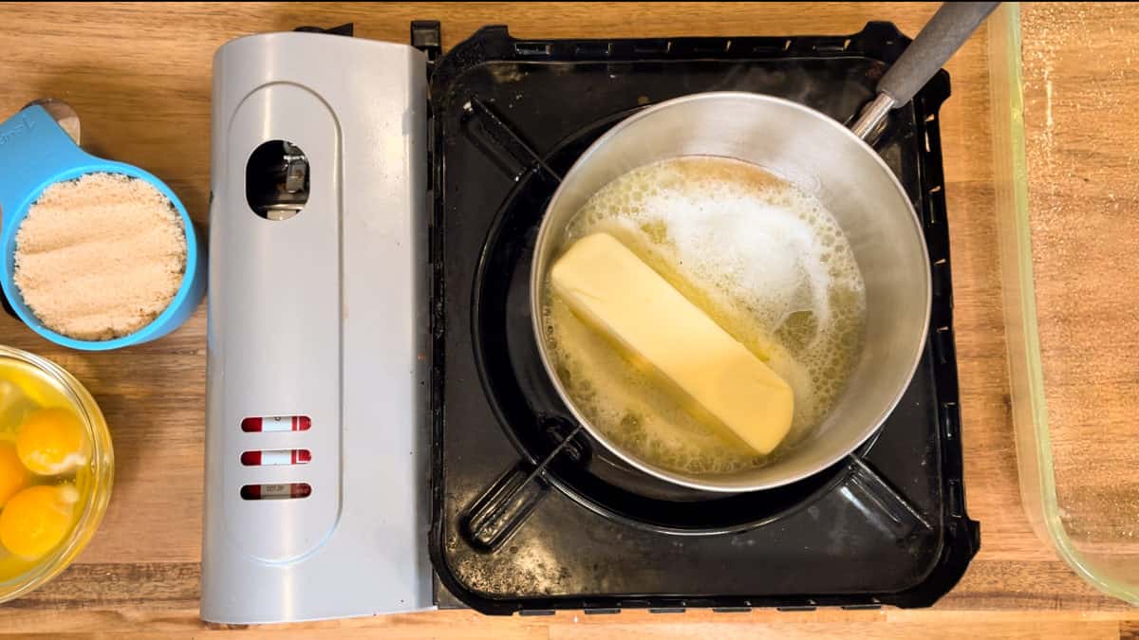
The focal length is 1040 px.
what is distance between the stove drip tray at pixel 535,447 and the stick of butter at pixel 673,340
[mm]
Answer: 81 mm.
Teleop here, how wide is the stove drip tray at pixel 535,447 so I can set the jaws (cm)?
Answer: 24.7 cm.
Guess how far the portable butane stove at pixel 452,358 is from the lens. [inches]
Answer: 18.3 in.
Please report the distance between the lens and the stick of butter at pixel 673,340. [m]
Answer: 0.432 m.
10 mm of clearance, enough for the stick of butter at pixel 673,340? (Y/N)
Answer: N.
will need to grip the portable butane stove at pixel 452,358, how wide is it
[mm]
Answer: 358 mm.
